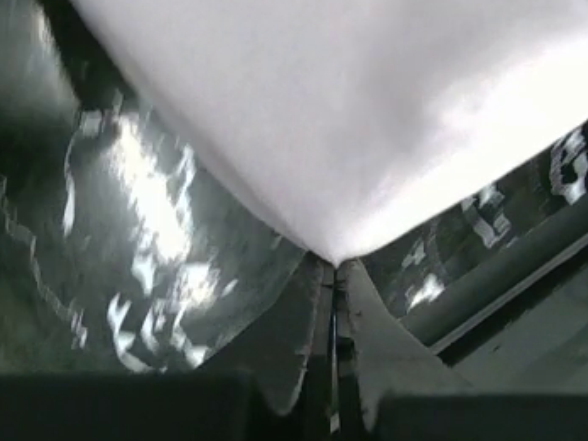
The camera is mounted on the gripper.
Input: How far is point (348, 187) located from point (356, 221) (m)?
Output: 0.008 meters.
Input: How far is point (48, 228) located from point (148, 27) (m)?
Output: 0.089 meters.
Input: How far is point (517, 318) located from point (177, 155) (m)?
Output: 0.215 meters.
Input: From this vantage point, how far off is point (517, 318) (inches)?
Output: 14.2 inches.
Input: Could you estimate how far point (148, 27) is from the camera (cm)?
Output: 18.6 centimeters.
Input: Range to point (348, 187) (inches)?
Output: 5.7 inches.
